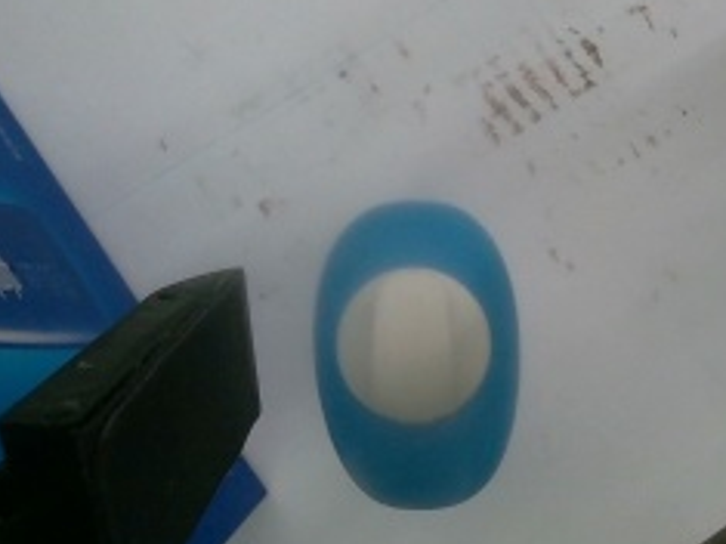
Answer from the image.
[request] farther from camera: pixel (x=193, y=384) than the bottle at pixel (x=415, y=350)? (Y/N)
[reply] N
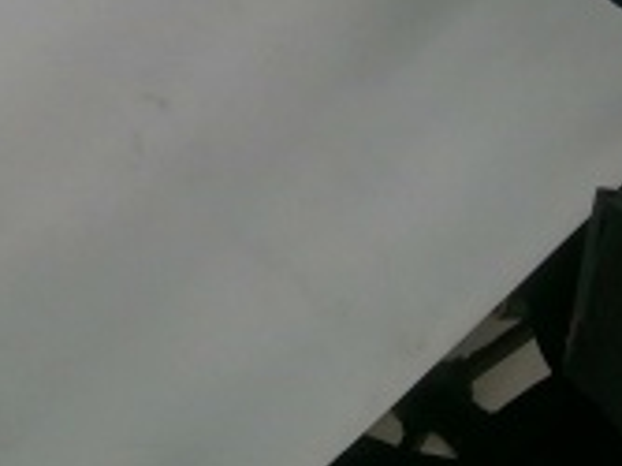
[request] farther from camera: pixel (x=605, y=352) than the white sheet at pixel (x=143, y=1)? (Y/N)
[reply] N
